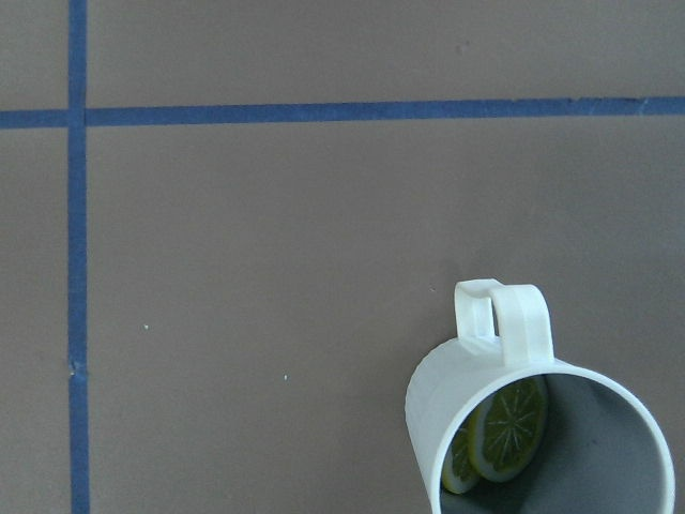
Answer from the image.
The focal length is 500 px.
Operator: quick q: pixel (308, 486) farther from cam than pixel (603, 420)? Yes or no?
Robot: yes
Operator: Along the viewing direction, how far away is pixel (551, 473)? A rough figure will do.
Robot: roughly 235 mm
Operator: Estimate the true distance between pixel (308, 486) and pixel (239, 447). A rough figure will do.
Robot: roughly 43 mm
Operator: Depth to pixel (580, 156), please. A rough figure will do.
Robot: roughly 267 mm
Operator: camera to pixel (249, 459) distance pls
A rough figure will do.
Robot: roughly 265 mm
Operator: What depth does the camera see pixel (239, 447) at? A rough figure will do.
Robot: roughly 265 mm
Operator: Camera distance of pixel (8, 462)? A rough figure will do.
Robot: roughly 264 mm
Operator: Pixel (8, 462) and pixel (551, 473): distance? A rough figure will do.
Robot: roughly 279 mm
